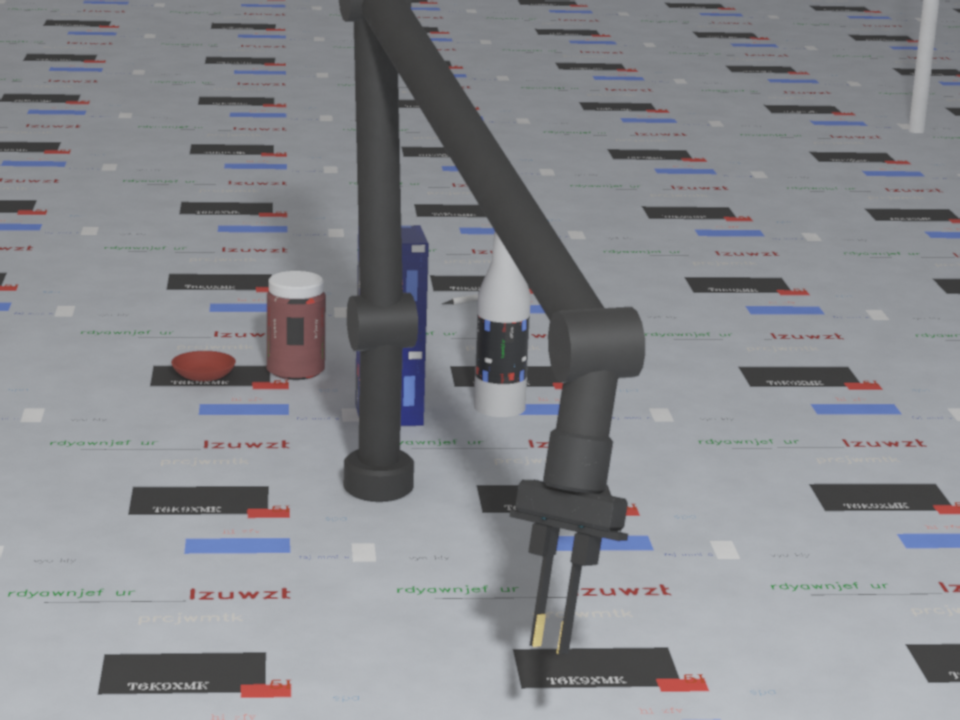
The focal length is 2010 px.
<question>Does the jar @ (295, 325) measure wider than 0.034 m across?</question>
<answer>Yes</answer>
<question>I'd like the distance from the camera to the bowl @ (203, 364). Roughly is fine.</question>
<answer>Estimated at 2.4 m.</answer>
